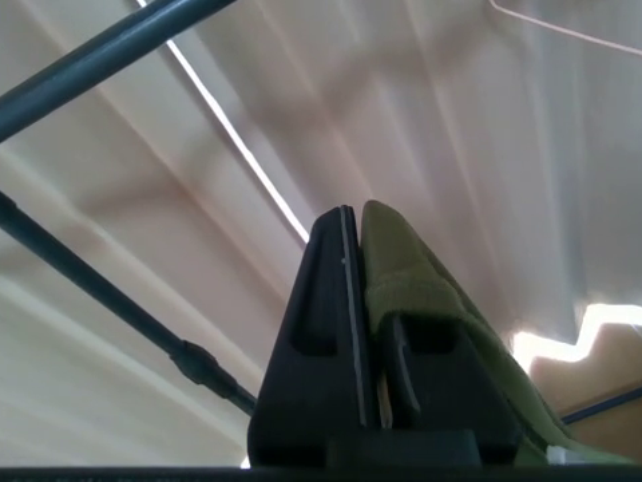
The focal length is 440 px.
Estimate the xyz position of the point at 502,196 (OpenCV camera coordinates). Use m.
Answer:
(0.306, -0.075, 0.728)

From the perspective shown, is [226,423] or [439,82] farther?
[226,423]

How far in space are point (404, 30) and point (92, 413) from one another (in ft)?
3.052

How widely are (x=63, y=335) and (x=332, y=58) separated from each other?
640 millimetres

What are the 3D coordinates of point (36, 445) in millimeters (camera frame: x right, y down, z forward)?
(-630, 453, 958)

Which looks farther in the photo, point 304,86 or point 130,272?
point 130,272

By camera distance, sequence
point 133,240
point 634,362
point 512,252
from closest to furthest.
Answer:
point 133,240
point 512,252
point 634,362

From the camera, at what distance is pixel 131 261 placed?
0.646m

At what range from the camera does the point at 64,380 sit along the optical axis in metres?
0.829

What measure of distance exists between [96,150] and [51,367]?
0.483 metres

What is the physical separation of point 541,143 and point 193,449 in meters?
1.009

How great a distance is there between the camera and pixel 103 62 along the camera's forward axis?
0.851 ft

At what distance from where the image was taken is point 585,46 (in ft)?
1.911

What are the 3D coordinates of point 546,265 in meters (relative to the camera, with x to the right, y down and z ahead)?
(0.451, 0.050, 0.859)

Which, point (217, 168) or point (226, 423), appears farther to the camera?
point (226, 423)

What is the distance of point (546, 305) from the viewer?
3.126 feet

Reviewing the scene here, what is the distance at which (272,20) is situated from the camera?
0.494 meters

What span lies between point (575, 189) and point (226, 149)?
598 millimetres

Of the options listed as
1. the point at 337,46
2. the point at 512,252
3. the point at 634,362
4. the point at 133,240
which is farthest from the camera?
the point at 634,362

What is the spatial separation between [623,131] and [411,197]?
356 millimetres

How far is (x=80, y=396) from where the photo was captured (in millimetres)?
867

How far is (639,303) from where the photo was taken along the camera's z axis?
99.8 cm

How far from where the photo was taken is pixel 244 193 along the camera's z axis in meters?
0.623
